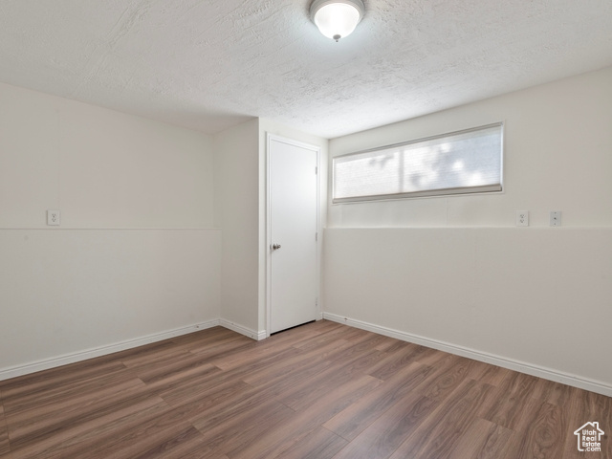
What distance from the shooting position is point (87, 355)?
2965 millimetres

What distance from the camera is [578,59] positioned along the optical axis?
222 cm

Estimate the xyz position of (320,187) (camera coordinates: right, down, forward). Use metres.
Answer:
(0.19, -0.54, 4.12)

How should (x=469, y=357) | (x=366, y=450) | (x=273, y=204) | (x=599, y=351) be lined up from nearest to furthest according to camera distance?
(x=366, y=450), (x=599, y=351), (x=469, y=357), (x=273, y=204)

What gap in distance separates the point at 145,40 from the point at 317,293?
3148mm

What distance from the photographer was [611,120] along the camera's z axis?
7.61 ft

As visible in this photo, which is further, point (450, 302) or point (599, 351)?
point (450, 302)

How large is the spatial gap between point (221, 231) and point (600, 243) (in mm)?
3607

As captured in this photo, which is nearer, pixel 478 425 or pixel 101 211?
pixel 478 425

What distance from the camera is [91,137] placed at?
308 centimetres

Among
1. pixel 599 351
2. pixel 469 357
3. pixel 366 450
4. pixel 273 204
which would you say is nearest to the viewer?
pixel 366 450

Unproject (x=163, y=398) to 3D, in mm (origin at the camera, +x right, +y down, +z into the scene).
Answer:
(-1023, 1207, 2270)

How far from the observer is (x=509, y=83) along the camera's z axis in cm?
259

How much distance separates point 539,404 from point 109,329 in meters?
3.66

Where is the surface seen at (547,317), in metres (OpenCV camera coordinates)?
(1.93, 0.71, 2.54)

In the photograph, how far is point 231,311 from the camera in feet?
12.6

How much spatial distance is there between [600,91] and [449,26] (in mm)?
1441

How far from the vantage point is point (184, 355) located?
306cm

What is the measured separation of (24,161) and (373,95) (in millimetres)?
3074

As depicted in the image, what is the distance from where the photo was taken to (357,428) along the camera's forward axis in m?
1.93

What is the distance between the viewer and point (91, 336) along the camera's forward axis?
300 centimetres

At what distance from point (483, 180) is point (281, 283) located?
2.33m

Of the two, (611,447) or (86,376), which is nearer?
(611,447)
